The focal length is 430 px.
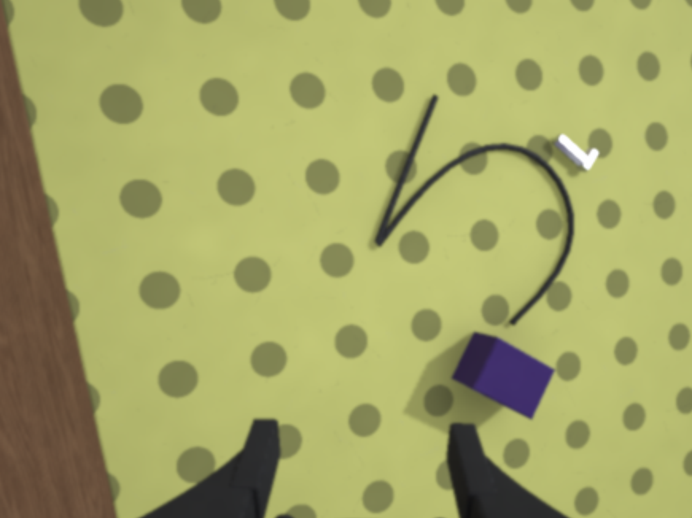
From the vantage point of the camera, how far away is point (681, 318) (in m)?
0.345

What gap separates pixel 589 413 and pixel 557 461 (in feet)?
0.148

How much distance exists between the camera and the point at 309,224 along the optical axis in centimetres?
28.1

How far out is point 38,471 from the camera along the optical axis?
0.837 m

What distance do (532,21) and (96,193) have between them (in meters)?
0.319

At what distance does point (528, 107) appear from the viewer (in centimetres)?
32.0

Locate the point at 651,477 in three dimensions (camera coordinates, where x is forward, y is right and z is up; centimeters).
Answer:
(33.3, 25.3, -18.1)

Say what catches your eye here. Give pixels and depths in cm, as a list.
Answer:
- block (503,374): 27.1 cm
- hex key (575,153): 31.8 cm

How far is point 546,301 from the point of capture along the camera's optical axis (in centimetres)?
31.7

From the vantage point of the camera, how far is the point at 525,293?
1.029ft

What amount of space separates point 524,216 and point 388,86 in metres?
0.134

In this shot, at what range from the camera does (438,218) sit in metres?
0.301

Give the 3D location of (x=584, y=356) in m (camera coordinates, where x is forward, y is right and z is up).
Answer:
(0.323, 0.187, -0.077)

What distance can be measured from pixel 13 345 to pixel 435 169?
3.016 feet

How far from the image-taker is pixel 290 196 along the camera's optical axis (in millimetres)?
279
